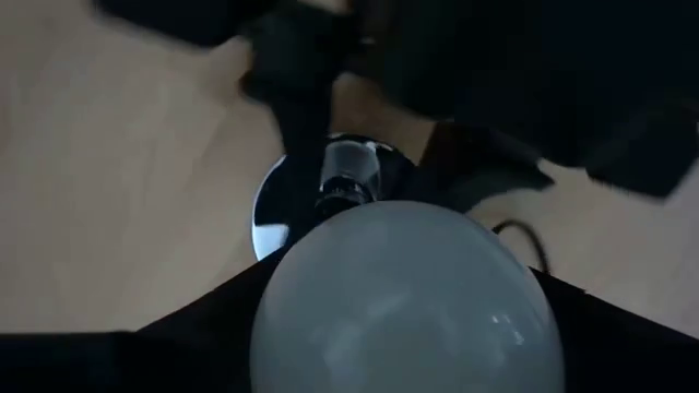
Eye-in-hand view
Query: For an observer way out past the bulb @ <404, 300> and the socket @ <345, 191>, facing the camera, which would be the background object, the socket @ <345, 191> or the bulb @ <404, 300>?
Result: the bulb
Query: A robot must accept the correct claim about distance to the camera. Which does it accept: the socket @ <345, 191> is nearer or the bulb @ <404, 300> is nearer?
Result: the bulb is nearer
